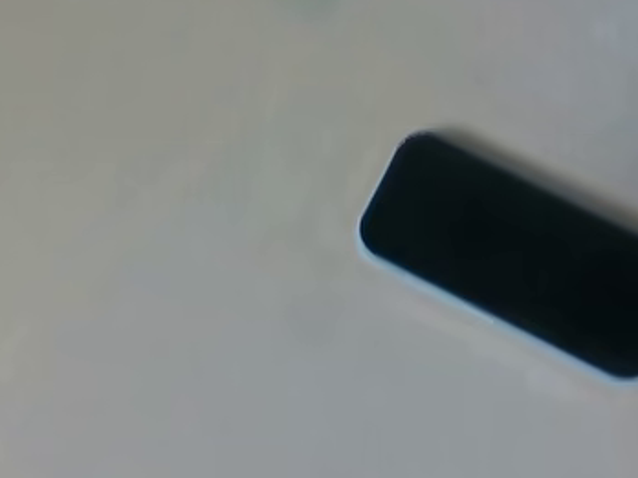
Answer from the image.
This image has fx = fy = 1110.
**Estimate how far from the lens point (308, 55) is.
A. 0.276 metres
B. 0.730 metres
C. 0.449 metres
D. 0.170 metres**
C. 0.449 metres

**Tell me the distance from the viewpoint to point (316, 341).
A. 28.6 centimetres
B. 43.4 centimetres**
B. 43.4 centimetres

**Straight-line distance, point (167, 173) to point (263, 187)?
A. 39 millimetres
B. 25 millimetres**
A. 39 millimetres

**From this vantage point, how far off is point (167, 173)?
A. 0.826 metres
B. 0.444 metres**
B. 0.444 metres

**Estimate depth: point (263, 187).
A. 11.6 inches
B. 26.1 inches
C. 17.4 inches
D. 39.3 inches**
C. 17.4 inches

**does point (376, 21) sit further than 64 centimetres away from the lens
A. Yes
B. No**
B. No

